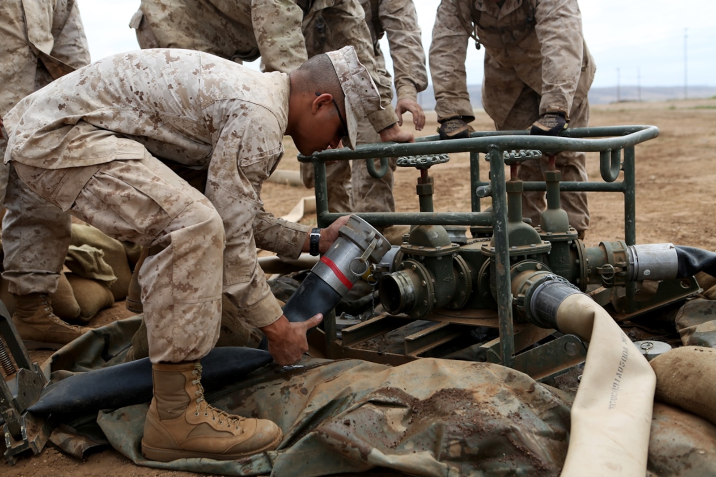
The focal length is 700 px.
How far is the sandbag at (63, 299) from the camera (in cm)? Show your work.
Opposite edges: (60, 274), (77, 317)
True span: about 26.2 cm
Span in pixels = sqrt((77 - 60)^2 + (317 - 274)^2) = 46 px
Depth = focal length * true span / span in pixels = 700 * 26.2 / 46 = 398.7 cm
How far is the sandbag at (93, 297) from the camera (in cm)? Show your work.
Opposite edges: (70, 272), (85, 322)
True span: about 30.8 cm
Span in pixels = sqrt((85 - 70)^2 + (322 - 272)^2) = 52 px
Depth = focal length * true span / span in pixels = 700 * 30.8 / 52 = 414.6 cm
